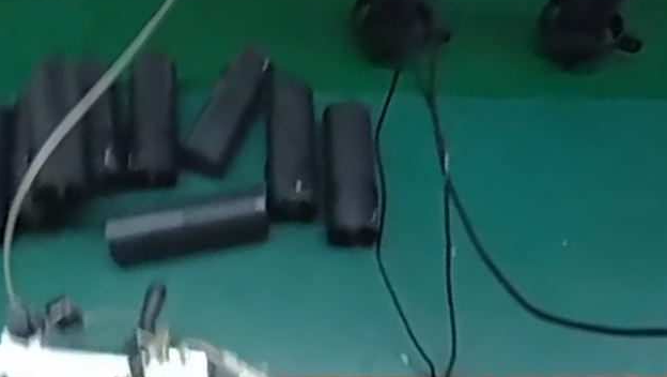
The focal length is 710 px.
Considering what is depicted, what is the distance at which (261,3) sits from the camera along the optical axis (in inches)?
37.96

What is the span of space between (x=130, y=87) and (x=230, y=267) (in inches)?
9.12

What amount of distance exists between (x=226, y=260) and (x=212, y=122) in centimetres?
15.1

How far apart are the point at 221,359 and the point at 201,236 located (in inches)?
10.82

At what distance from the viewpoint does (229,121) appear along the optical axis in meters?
0.781

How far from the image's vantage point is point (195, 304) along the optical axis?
2.361ft

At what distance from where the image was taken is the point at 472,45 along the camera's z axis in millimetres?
906

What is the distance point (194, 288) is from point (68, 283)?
12.4 cm

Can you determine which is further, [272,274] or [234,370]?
[272,274]

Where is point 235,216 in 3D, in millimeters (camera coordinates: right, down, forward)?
(-101, 29, 729)

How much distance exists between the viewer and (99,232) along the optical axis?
0.716 meters

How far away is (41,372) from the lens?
1.793ft

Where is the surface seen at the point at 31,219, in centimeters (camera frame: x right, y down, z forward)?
(-29.8, 3.0, 68.4)

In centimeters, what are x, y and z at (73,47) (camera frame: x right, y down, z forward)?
(-55.3, -29.9, 147.5)

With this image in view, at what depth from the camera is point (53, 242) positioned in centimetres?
69.1

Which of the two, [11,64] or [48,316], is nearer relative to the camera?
[48,316]

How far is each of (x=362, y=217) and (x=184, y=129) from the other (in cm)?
21.8

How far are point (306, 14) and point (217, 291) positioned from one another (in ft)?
1.341

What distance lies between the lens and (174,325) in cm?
70.4

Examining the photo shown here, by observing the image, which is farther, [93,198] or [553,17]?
[553,17]

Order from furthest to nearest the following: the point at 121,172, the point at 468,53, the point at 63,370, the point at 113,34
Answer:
the point at 113,34
the point at 468,53
the point at 121,172
the point at 63,370

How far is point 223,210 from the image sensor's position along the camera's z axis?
0.727 m

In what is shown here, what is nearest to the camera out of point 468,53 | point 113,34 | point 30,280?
point 30,280
